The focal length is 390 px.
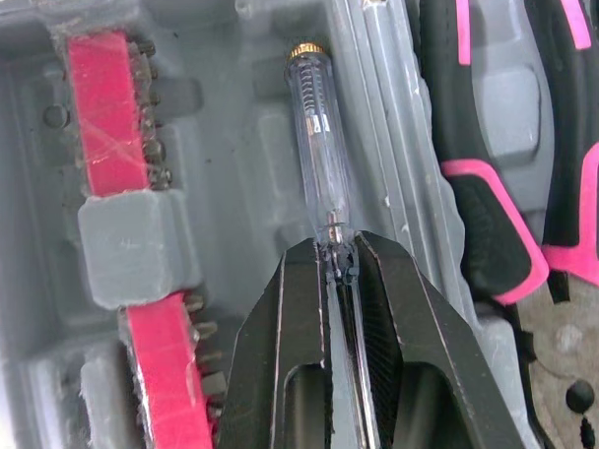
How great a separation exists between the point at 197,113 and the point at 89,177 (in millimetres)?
35

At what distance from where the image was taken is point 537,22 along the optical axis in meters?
0.115

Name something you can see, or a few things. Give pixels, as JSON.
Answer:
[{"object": "clear test screwdriver", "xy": [324, 157]}]

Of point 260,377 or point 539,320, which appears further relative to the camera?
point 539,320

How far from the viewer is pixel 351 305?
0.090 m

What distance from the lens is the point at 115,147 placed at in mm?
104

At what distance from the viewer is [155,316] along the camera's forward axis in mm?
104

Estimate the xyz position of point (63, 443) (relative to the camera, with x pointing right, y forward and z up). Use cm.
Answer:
(-6.5, 10.5, -6.0)

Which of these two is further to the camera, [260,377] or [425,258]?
[425,258]

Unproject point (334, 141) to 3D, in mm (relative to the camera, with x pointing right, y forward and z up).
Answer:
(9, 105, 23)

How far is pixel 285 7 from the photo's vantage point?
0.110 m

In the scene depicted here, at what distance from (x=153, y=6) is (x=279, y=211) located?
2.70 inches

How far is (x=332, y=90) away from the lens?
0.108m

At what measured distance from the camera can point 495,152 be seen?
0.117 m

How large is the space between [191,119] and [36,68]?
0.048 metres

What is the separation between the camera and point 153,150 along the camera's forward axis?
106 millimetres

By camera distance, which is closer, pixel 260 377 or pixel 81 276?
pixel 260 377

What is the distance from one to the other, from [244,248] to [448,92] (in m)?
0.073
